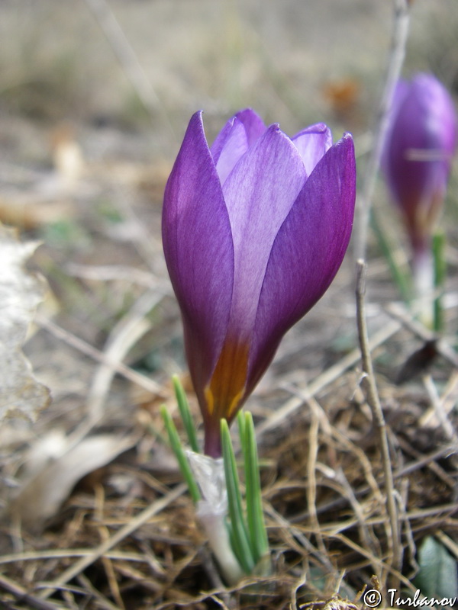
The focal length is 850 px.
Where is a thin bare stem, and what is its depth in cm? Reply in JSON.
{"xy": [377, 418], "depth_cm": 10.7}
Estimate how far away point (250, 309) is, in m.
0.098
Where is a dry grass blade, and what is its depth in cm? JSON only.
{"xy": [112, 540], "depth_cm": 12.8}
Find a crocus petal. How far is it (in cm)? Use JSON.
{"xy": [199, 252], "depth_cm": 9.4}
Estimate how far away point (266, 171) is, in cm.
9.4
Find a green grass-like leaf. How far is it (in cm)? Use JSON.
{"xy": [236, 505], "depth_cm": 10.5}
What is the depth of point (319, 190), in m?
0.091
